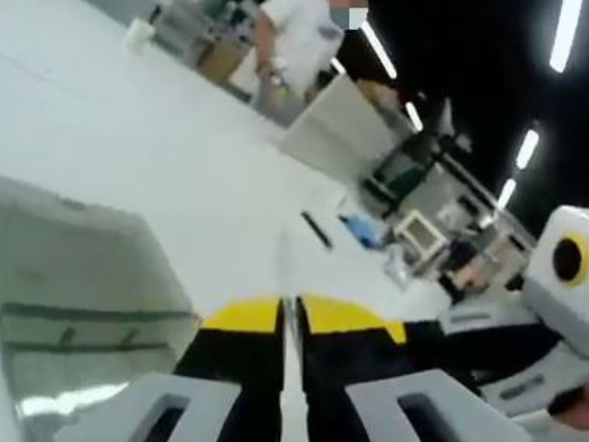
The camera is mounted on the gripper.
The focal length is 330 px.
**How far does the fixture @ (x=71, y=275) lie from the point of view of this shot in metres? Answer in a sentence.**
It's about 0.212 meters away.

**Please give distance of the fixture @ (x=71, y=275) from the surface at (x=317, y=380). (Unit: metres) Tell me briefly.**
0.224 meters or so.

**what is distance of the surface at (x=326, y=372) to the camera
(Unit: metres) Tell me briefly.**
Somewhere near 0.073 meters.

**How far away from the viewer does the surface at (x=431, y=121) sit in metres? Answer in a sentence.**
It's 1.989 meters away.

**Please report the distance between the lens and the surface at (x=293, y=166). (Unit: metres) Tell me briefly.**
1.171 meters, roughly.

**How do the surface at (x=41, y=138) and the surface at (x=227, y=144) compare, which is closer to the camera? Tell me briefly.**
the surface at (x=41, y=138)

